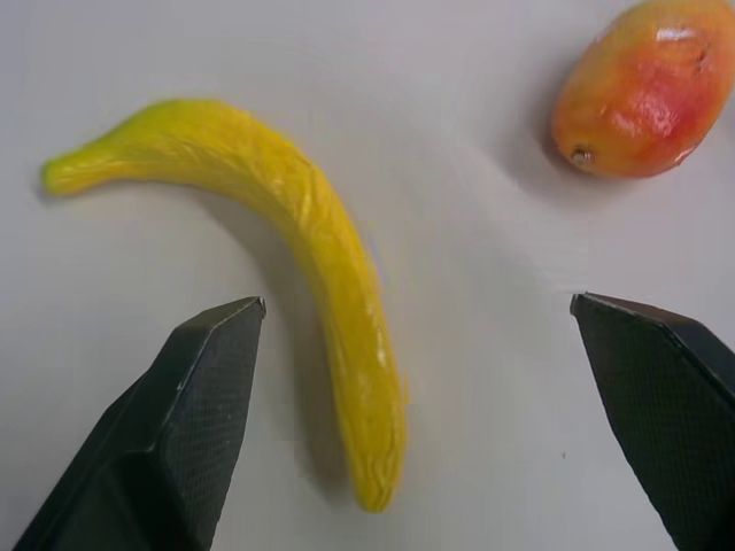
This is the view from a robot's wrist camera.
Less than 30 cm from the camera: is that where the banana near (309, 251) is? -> yes
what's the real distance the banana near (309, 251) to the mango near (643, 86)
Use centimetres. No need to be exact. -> roughly 13 cm
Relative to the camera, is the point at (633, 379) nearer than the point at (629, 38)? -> yes
